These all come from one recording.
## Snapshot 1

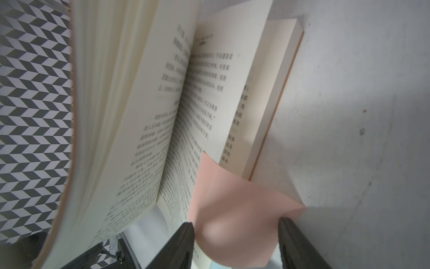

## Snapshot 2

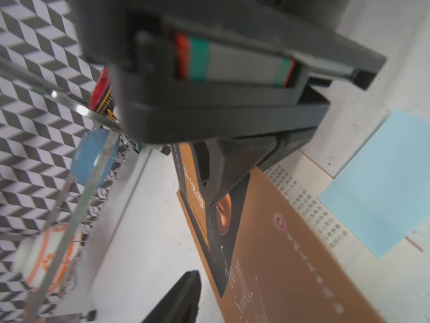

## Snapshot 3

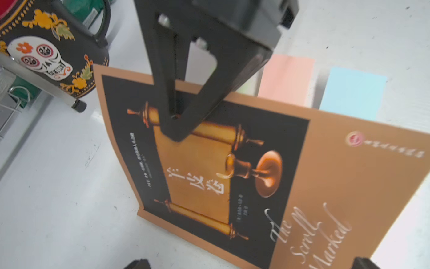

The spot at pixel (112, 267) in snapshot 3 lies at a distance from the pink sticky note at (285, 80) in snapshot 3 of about 279 millimetres.
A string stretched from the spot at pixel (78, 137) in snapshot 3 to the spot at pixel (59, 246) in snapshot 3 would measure 135 millimetres.
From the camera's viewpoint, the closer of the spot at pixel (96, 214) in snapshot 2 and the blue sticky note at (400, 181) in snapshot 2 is the blue sticky note at (400, 181) in snapshot 2.
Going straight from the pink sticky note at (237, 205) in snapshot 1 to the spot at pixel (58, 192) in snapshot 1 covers 683 millimetres.
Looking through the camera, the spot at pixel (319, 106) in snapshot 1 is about 81 millimetres away.
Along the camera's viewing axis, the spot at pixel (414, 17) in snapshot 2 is 121 millimetres out.
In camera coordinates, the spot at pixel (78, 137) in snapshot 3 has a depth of 313 millimetres.
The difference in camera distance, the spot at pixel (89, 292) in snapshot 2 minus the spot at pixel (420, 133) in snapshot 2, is 310 millimetres.
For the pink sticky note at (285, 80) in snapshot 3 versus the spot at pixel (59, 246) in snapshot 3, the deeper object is the spot at pixel (59, 246) in snapshot 3.
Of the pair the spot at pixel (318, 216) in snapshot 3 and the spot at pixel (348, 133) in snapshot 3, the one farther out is the spot at pixel (318, 216) in snapshot 3.
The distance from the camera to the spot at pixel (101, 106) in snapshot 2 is 288 millimetres.
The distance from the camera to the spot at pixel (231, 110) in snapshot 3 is 128 millimetres.
